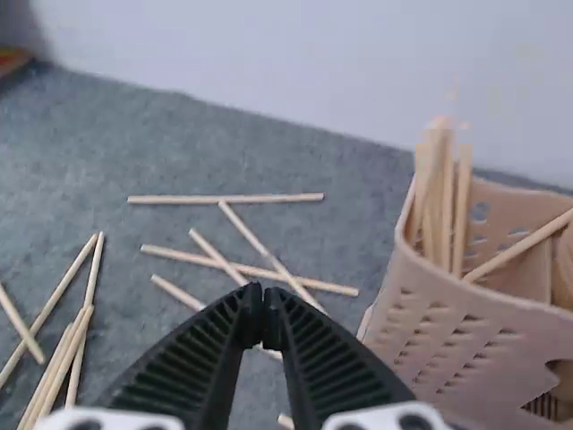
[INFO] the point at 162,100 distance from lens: 51 cm
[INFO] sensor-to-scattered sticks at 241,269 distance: 35 cm
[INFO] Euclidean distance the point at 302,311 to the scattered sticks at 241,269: 24 cm
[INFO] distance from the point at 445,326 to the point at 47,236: 34 cm
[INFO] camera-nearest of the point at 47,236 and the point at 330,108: the point at 47,236
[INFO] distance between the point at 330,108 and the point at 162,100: 21 cm
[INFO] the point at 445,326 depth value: 20 cm
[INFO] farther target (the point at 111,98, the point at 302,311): the point at 111,98
